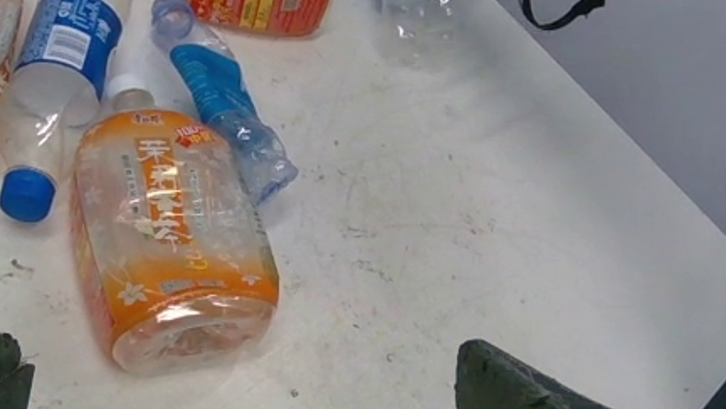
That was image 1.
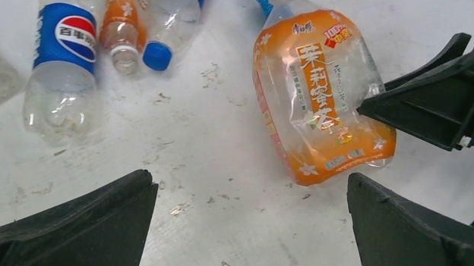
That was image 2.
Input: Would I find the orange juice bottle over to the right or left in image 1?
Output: Left
